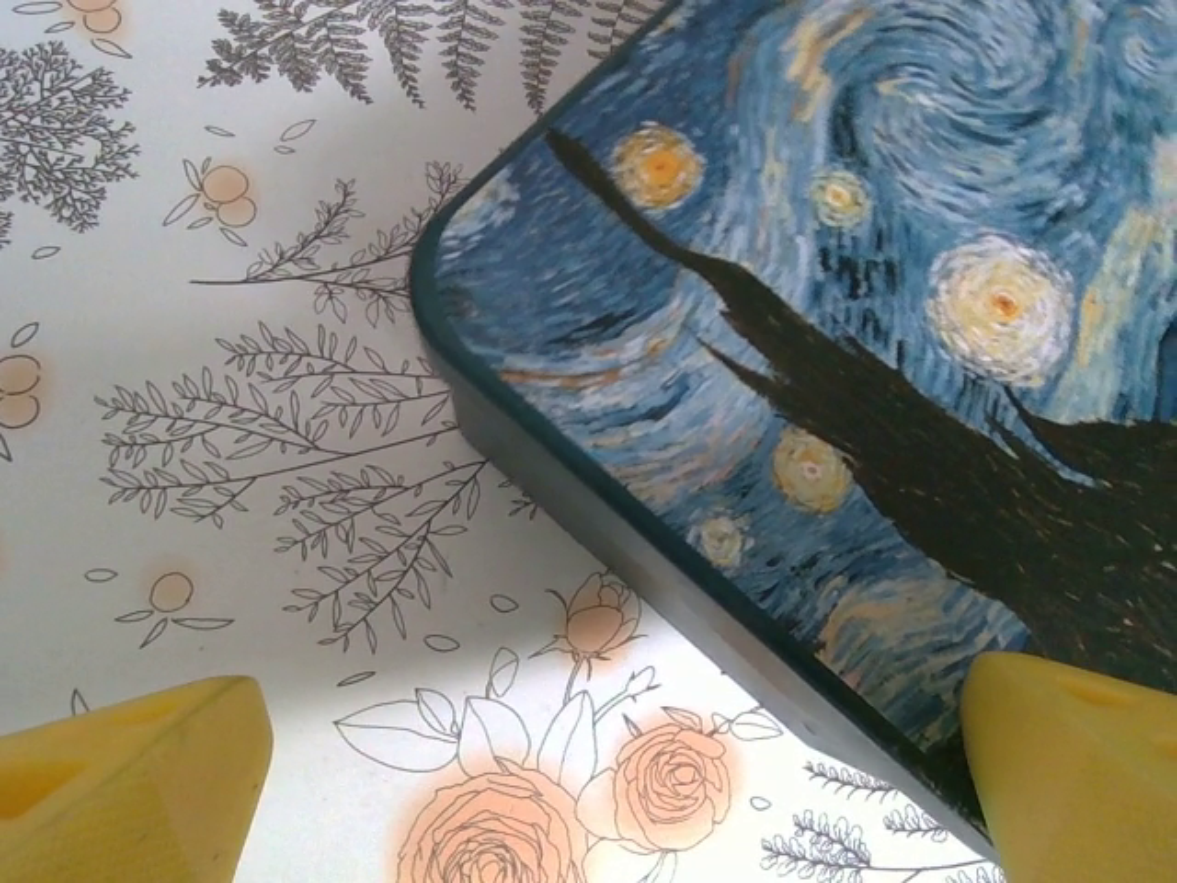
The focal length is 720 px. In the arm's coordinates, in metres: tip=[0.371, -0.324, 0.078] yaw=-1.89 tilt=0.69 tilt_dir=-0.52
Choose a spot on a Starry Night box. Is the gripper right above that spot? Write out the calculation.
Starry Night box: at (802, 311)
Spot straight below the gripper: (559, 664)
Error right in the image ≈ 0.029 m
Error up in the image ≈ 0.053 m
Image right, in the arm's axes = (cos(yaw), sin(yaw)) = (cos(-1.89), sin(-1.89)) = (-0.314, -0.949)
Image up, in the arm's axes = (-sin(yaw), cos(yaw)) = (0.949, -0.314)
Move = error right · image right + error up · image up = 0.029 · (-0.314, -0.949) + 0.053 · (0.949, -0.314) = (0.041, -0.044) m
Target = tip + move = (0.371, -0.324) + (0.041, -0.044) = (0.412, -0.368) m
Length of the move = √(0.041² + (-0.044)²) = 0.060 m
Lined up (within 0.02 m)? 0.060 ≥ 0.02, so no
